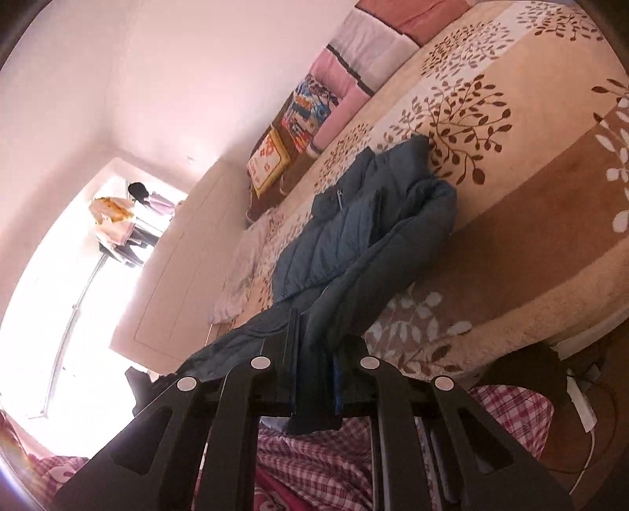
What's the distance from my viewpoint to the surface at (140, 304)?
Options: 110cm | 213cm

110cm

please estimate depth for the surface at (166, 190)
Options: 52cm | 213cm | 432cm | 105cm

213cm

Estimate how far the surface at (223, 296) lies from the surface at (185, 147) in the physical scene.
Options: 88cm | 51cm | 29cm | 154cm

154cm

